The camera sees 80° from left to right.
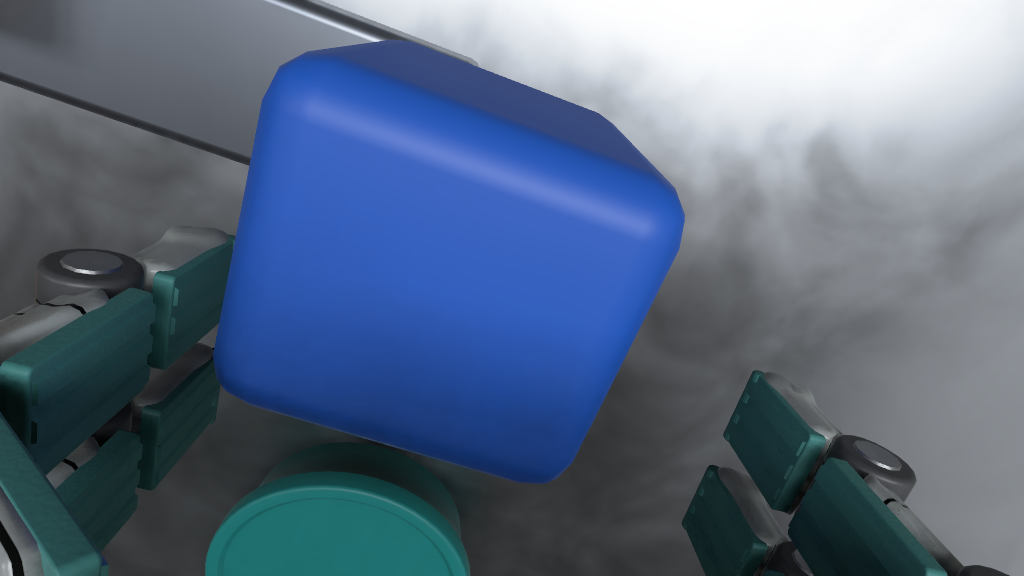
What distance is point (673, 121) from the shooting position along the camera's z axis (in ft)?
0.674

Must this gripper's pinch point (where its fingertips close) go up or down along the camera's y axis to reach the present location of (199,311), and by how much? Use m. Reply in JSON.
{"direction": "up", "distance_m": 0.021}

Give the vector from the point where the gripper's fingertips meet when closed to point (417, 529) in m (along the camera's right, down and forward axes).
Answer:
(-0.029, 0.066, 0.085)

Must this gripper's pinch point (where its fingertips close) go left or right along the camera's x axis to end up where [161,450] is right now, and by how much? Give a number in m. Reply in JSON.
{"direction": "left", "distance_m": 0.061}

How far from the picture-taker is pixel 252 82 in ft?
0.556

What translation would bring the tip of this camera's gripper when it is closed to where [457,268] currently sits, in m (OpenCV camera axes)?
(0.000, -0.028, -0.066)

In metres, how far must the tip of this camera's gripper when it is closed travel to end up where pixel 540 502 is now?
0.143

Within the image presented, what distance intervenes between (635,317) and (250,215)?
5.4 cm

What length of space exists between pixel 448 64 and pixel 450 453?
0.071 meters

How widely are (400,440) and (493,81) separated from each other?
0.226 ft

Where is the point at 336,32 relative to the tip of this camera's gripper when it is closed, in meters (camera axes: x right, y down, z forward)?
(-0.040, -0.094, 0.017)

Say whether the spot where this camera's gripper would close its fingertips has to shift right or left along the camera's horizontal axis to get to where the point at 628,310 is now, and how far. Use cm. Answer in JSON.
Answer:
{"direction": "right", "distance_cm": 2.3}

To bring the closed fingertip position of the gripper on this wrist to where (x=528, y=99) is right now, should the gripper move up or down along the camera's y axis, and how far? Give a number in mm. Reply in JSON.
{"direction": "up", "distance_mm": 59}

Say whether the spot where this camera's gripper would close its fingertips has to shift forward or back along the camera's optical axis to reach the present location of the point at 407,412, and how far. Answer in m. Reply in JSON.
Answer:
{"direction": "back", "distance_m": 0.057}

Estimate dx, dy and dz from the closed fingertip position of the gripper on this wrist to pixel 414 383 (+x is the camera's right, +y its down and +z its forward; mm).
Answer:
(-7, -11, -59)

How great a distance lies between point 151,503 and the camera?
27.2 cm

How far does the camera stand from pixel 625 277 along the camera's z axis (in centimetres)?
8.2

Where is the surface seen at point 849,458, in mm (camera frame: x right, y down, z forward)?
(64, 32, 115)

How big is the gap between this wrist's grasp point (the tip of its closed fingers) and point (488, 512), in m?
0.146

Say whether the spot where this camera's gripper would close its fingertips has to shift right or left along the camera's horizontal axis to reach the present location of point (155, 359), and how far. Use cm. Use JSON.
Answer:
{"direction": "left", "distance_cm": 5.8}
